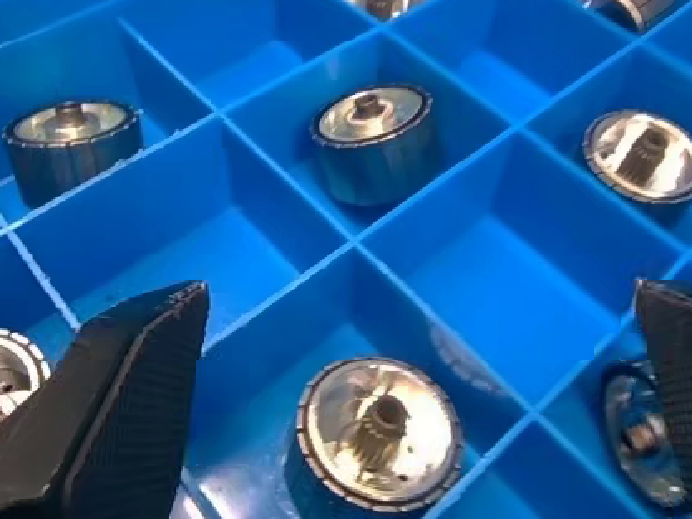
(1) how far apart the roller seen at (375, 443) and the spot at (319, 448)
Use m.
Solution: approx. 0.011 m
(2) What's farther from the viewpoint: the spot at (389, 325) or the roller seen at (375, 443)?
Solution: the spot at (389, 325)
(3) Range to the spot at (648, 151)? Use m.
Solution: approx. 0.181 m
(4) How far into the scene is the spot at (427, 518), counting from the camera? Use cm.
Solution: approx. 12.0 cm
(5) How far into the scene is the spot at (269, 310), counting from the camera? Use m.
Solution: approx. 0.143 m
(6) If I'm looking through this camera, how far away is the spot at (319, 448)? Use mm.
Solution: approx. 131 mm
